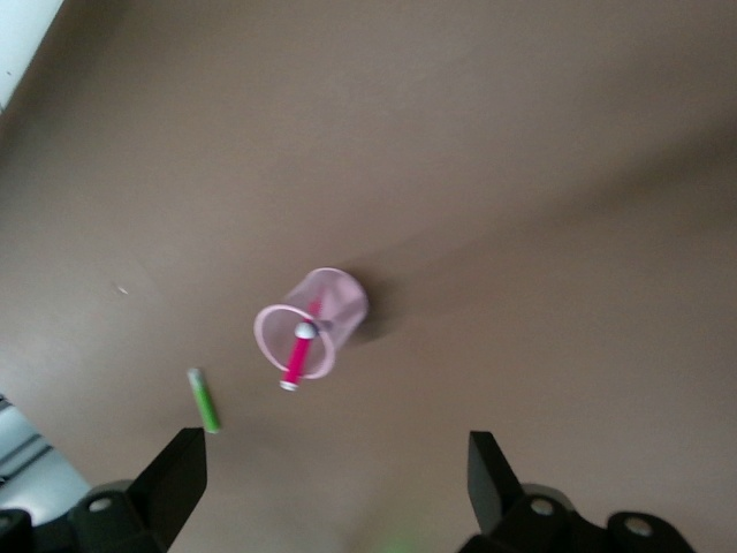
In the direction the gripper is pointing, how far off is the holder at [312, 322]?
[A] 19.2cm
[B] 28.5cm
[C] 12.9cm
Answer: B
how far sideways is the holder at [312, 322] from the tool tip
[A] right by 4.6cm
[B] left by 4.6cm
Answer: B
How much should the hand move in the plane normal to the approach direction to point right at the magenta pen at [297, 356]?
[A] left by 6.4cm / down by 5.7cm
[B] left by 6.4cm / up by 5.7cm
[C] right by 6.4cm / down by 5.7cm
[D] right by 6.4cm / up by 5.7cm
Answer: A
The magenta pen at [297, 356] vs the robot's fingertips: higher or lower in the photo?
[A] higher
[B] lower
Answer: A
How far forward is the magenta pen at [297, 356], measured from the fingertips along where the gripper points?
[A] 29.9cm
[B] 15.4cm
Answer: A
